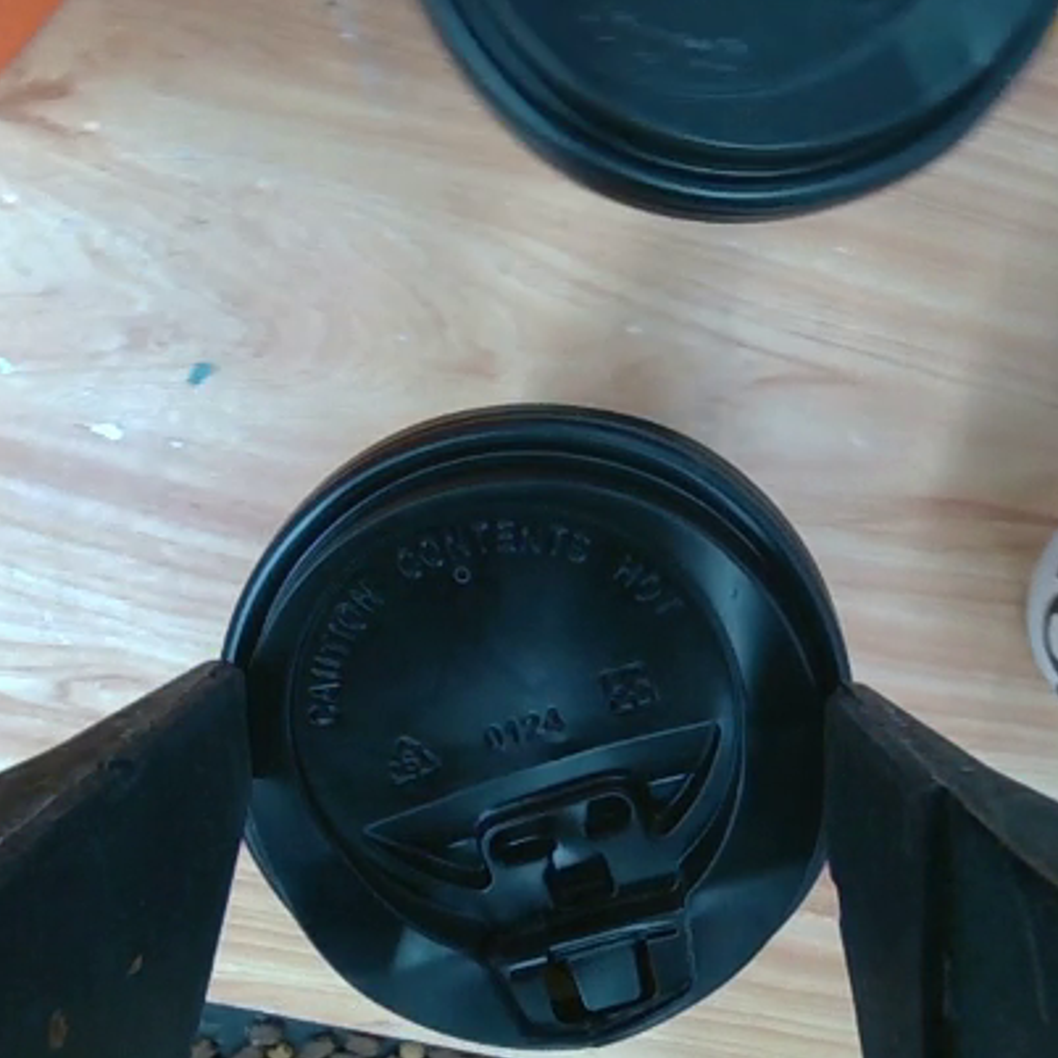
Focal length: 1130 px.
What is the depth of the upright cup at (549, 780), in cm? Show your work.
Real size ~ 8.7 cm
Opposite edges: (508, 409), (580, 1047)
Size in the image = sqrt((580 - 508)**2 + (1047 - 409)**2) = 642 px
Depth = focal length * real size / size in the image = 1130 * 8.7 / 642 = 15.3 cm
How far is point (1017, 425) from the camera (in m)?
0.26
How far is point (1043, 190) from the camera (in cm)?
25.2
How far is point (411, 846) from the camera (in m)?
0.15
